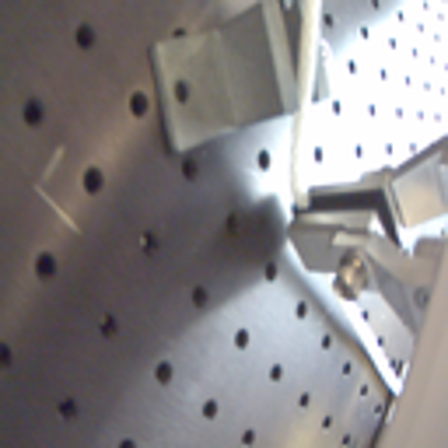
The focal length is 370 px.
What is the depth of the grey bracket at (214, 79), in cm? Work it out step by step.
Physical size ≈ 4.4 cm
Endpoints: (161, 99), (289, 52)
Apparent size = √((289 - 161)² + (99 - 52)²) = 136 px
Depth = focal length · physical size / apparent size = 370 · 4.4 / 136 = 12.0 cm
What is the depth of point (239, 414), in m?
0.14
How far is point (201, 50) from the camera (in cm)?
12.6
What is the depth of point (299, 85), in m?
0.12
